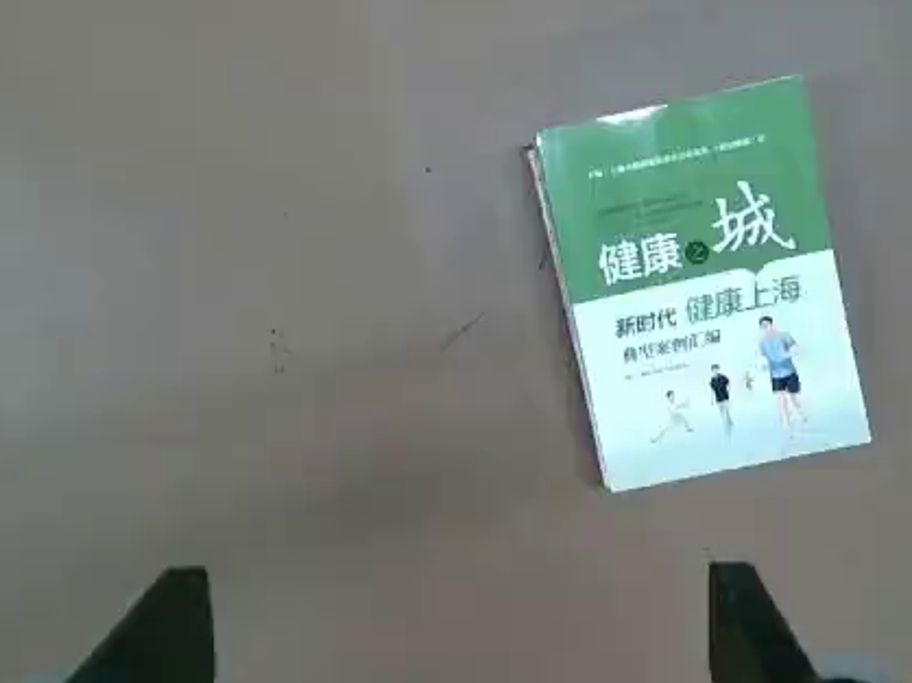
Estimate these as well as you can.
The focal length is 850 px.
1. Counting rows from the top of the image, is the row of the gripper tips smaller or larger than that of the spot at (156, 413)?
The row number is larger for the gripper tips.
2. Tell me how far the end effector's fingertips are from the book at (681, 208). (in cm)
I estimate 41.2 centimeters.
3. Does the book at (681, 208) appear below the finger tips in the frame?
No.
